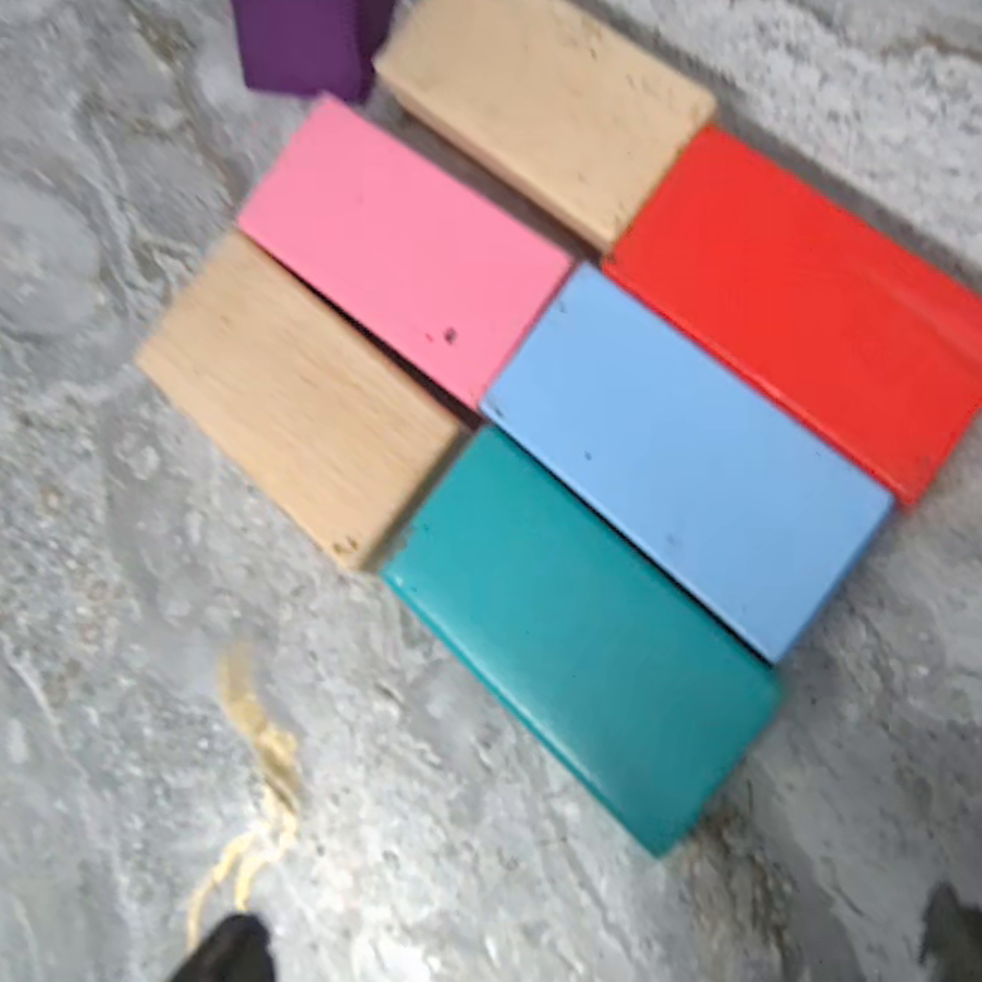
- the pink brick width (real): 0.03 m
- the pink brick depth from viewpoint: 0.17 m
